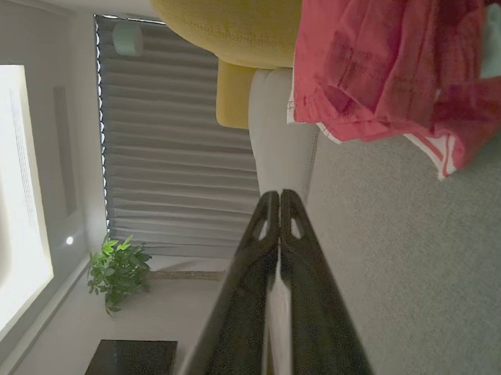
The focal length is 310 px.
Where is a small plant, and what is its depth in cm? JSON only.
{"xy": [117, 268], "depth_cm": 346.8}
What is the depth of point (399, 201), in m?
0.214
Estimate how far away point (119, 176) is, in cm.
392.6
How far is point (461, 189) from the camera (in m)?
0.162
